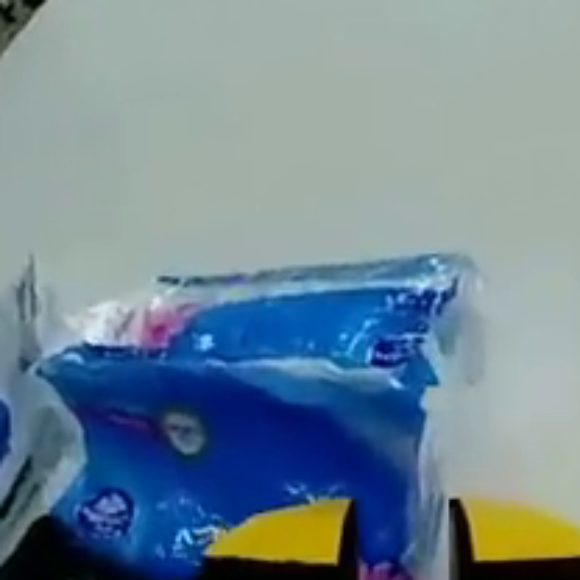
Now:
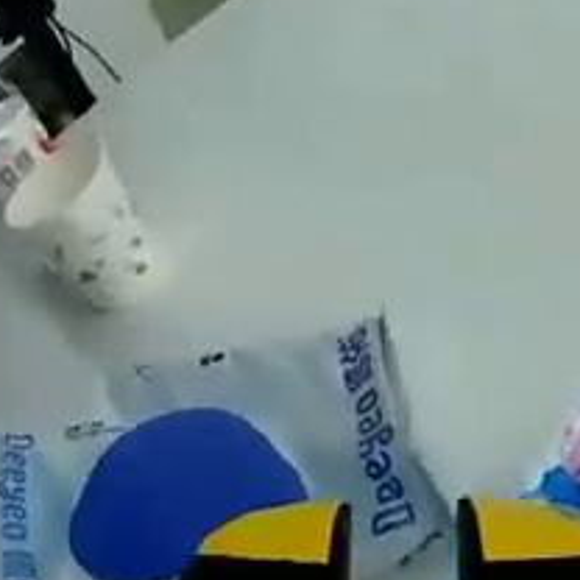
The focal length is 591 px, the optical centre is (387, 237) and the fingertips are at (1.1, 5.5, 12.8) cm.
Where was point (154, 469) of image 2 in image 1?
out of view
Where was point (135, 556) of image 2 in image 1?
out of view
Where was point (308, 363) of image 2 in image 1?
[3, 317]
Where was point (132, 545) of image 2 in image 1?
out of view
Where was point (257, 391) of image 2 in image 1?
out of view
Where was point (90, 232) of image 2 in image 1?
out of view
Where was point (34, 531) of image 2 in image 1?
out of view
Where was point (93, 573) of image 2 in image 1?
out of view
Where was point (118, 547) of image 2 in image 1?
out of view
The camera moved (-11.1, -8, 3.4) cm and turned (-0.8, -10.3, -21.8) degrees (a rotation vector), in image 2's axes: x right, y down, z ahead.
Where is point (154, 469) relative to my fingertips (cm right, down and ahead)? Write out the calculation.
Match in image 1: out of view, so can't triangulate
Depth by eye ≈ 22.0 cm
Right of the camera ≈ -9.8 cm
Down from the camera ≈ 9.8 cm
From the fingertips = (right, down, depth) − fingertips = (-9.8, 9.8, 22.0) − (1.1, 5.5, 12.8) = (-10.9, 4.3, 9.2) cm
If I closed now, would that point be between the fingertips? no
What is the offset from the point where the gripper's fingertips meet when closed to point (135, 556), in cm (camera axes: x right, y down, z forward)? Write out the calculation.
Match in image 1: out of view, so can't triangulate
Depth by eye ≈ 19.5 cm
Right of the camera ≈ -10.1 cm
Down from the camera ≈ 12.8 cm
From the fingertips = (right, down, depth) − fingertips = (-10.1, 12.8, 19.5) − (1.1, 5.5, 12.8) = (-11.2, 7.3, 6.7) cm
If I closed now, would that point be between the fingertips? no
